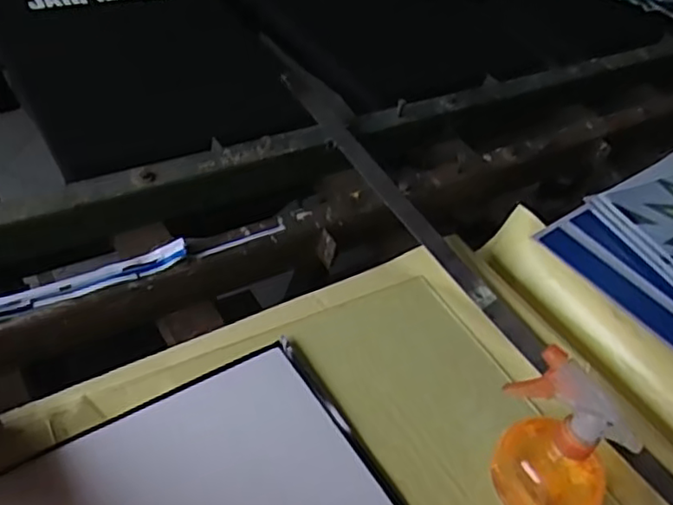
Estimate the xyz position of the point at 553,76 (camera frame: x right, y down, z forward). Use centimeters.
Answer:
(35.9, -29.1, 106.7)

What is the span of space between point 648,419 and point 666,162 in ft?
1.161

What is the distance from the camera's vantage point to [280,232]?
2.305ft

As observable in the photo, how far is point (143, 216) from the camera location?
76.5cm

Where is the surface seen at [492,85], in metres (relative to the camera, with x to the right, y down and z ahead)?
(0.251, -0.270, 1.039)

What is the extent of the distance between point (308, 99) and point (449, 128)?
25.5 centimetres

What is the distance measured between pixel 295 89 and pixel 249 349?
379mm

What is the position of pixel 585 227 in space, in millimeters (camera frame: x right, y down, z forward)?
(278, -28, 724)

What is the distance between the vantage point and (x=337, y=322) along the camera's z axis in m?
0.677

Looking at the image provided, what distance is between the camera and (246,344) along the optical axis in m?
0.643

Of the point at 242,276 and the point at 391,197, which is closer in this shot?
the point at 242,276

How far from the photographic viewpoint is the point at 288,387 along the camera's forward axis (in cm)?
60.2

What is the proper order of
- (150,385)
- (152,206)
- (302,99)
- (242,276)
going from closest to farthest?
(150,385) → (242,276) → (152,206) → (302,99)

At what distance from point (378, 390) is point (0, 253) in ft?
1.361

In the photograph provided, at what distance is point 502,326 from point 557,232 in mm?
122

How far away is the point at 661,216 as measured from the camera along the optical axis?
0.721 meters

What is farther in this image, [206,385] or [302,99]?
[302,99]

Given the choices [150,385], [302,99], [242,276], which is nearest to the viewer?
[150,385]

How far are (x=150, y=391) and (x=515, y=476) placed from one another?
330 mm

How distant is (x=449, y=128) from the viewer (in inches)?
38.85

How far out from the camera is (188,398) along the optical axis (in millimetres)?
584

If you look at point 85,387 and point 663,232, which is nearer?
point 85,387

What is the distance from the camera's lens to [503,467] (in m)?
0.550
